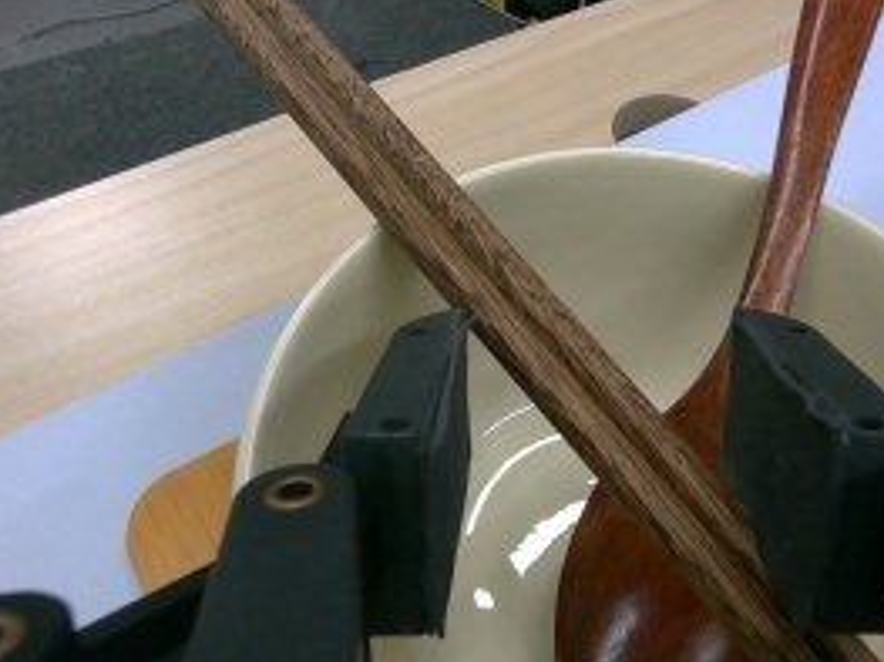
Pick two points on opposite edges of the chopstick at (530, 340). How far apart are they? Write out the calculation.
Real size ~ 1.0 cm
Edge pixels: (504, 364), (567, 309)
Size in the image = sqrt((567 - 504)**2 + (364 - 309)**2) = 84 px
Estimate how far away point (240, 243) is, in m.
0.227
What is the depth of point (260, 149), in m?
0.252
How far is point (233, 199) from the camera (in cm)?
23.7
